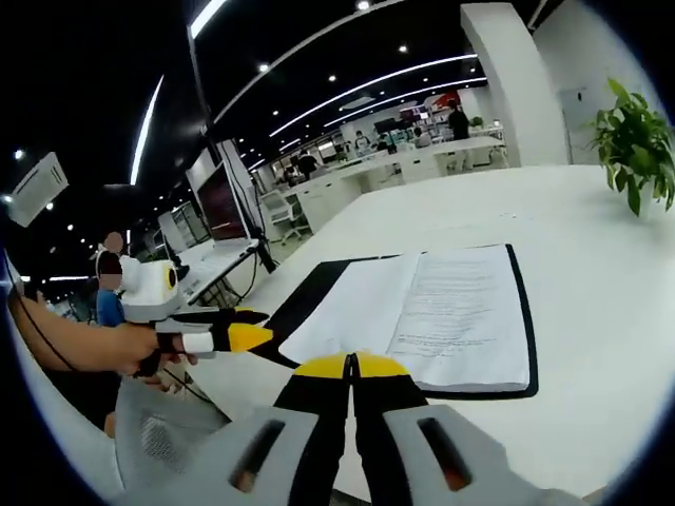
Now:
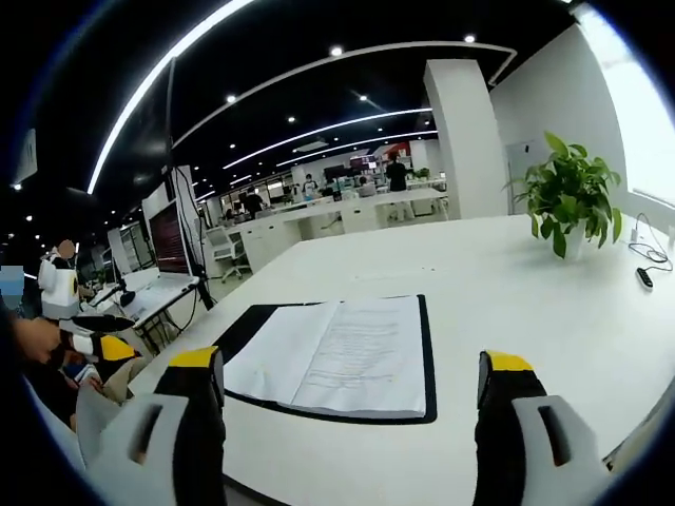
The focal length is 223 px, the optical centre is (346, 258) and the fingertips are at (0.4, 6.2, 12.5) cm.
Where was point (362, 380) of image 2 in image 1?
[459, 345]
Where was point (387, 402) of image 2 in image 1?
[493, 373]
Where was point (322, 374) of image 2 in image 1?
[411, 340]
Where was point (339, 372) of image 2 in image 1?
[431, 337]
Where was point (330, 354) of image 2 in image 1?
[419, 315]
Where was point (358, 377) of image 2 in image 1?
[454, 343]
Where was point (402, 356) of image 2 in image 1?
[502, 316]
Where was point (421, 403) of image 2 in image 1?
[526, 372]
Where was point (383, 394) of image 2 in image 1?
[487, 363]
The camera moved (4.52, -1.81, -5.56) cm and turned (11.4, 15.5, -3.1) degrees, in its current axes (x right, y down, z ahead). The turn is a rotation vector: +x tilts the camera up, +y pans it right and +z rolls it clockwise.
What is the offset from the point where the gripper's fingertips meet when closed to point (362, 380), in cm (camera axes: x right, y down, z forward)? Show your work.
In image 1: (459, 345)
Lens distortion: too large to triangulate
Depth by eye: about 29.0 cm
Right of the camera: about 2.3 cm
Down from the camera: about 17.7 cm
From the fingertips = (right, down, depth) - fingertips = (2.3, 17.7, 29.0) - (0.4, 6.2, 12.5) = (1.9, 11.5, 16.5) cm
Is that point where the fingertips would close? no
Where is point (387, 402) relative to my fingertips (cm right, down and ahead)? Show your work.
In image 1: (493, 373)
Lens distortion: too large to triangulate
Depth by eye: about 23.9 cm
Right of the camera: about 5.3 cm
Down from the camera: about 18.5 cm
From the fingertips = (right, down, depth) - fingertips = (5.3, 18.5, 23.9) - (0.4, 6.2, 12.5) = (4.9, 12.3, 11.4) cm
Is that point where the fingertips would close? no
